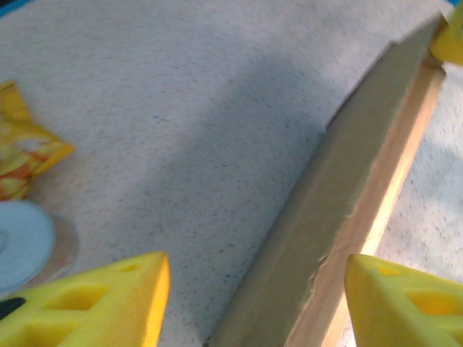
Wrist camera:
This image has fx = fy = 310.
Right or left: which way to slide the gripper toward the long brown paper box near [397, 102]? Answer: Right
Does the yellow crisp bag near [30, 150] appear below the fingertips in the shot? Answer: No
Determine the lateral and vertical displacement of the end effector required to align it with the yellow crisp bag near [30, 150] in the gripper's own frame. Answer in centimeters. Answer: Left 23.1 centimeters, down 6.1 centimeters
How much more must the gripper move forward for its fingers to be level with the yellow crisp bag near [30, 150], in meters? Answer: About 0.206 meters
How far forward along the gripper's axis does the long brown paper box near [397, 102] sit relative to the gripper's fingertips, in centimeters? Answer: About 13.2 centimeters
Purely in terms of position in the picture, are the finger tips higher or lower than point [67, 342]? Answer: Higher
